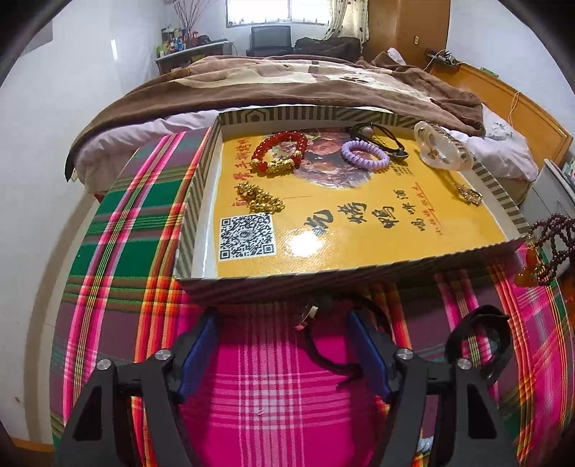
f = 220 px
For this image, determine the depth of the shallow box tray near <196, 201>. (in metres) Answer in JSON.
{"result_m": 0.142}
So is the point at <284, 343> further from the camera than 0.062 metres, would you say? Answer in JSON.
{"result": true}
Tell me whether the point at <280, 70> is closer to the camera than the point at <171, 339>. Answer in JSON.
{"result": false}
